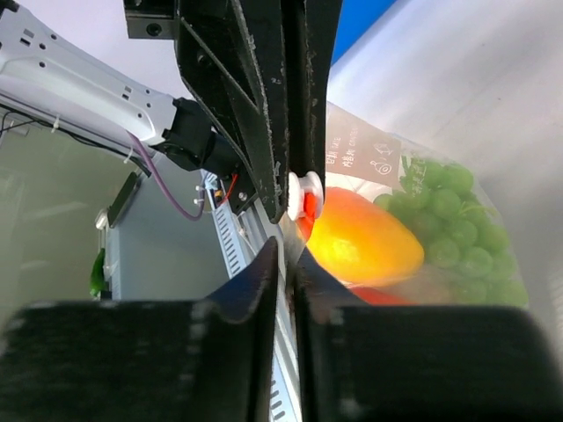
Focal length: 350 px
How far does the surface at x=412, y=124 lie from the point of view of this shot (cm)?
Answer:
36.7 cm, roughly.
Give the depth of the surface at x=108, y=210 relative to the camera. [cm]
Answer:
I'd estimate 80.5 cm.
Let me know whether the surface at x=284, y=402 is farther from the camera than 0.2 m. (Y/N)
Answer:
Y.
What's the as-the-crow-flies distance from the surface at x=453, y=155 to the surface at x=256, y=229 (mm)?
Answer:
About 276 mm.
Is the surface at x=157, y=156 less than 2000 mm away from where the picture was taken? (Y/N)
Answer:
Y.
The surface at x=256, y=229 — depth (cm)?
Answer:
Estimated at 49.7 cm.
